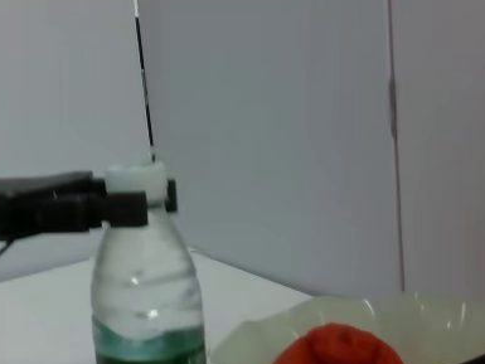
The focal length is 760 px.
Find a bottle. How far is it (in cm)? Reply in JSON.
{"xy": [145, 291], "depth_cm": 41.1}
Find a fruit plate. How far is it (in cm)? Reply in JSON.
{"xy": [436, 334], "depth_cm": 53.7}
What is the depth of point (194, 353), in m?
0.42
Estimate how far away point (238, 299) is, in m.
0.76
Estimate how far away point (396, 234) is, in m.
0.64
